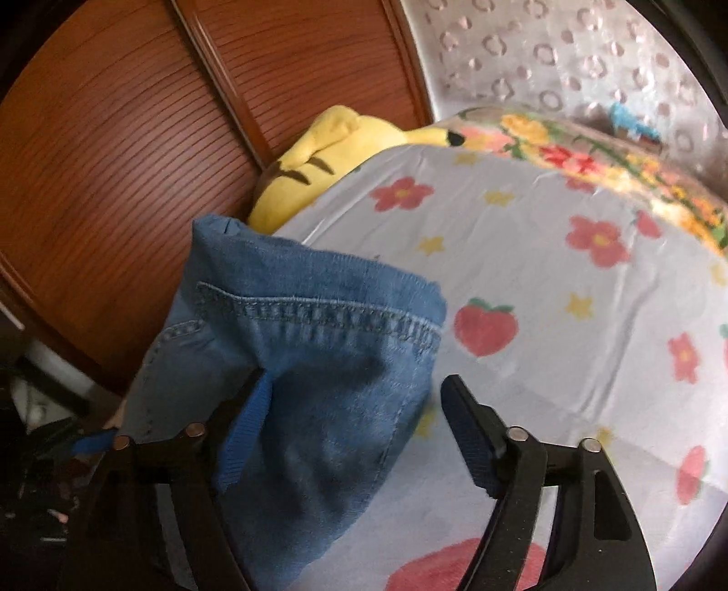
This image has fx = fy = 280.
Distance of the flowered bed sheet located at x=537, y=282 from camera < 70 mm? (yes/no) No.
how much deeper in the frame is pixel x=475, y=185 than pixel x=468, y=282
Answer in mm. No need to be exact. Just about 52 mm.
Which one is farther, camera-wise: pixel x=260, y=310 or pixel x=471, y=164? That would be pixel x=471, y=164.
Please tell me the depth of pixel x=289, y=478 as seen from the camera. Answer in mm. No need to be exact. About 92 mm.
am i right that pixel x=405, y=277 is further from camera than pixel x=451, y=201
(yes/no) No.
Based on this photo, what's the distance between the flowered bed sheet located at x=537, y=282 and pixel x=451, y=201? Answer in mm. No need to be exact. Just about 101 mm.
